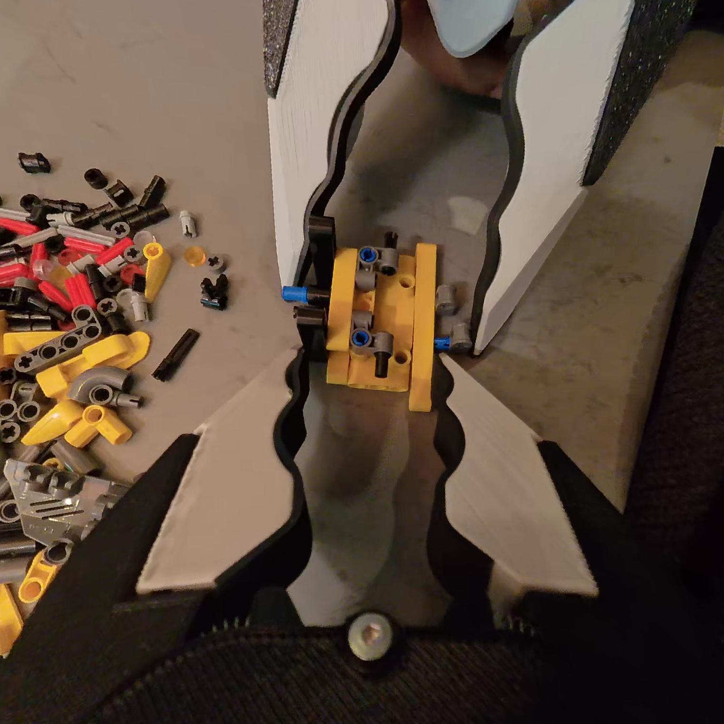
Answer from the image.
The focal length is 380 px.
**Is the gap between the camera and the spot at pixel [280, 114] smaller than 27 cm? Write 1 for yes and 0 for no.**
1

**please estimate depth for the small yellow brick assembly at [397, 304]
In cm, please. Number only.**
15.4

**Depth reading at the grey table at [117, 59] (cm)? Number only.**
19.9

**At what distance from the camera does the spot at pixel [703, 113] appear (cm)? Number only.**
19.8

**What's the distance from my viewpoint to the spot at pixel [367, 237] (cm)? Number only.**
17.3

